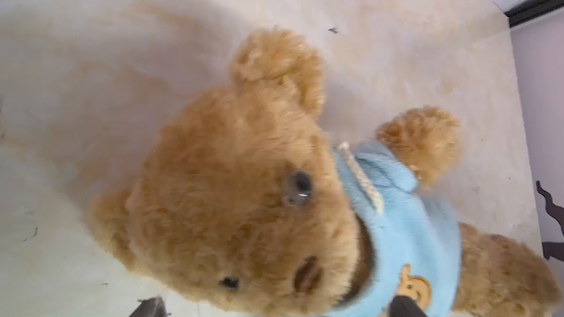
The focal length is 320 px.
The paw @ x=421, y=137 width in inches? Return JSON. Answer: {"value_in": 1.7}
Please report the distance between the lens and the light blue fleece shirt @ x=415, y=234. Report lengths in inches. Return JSON. Answer: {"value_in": 7.5}
From where this photo was taken, how far away is the paw @ x=421, y=137 in inches? Return JSON. Answer: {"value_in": 7.6}
What's the depth to the teddy bear @ x=285, y=228 in inches? Return JSON. Answer: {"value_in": 4.9}
